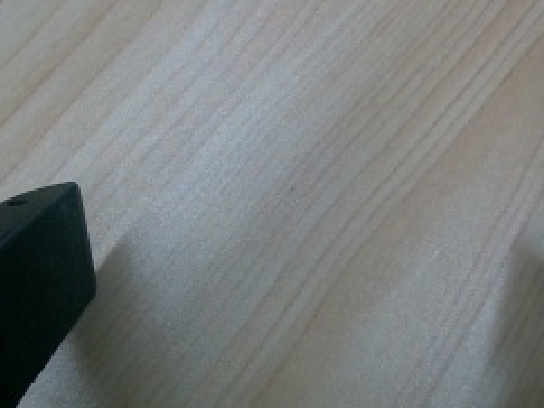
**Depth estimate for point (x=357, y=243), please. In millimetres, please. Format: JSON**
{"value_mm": 98}

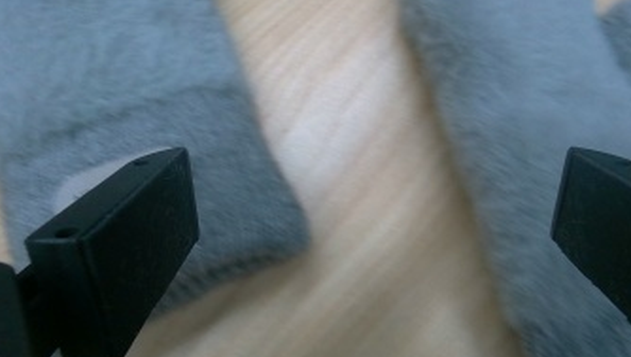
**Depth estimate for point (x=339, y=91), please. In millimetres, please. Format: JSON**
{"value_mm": 171}

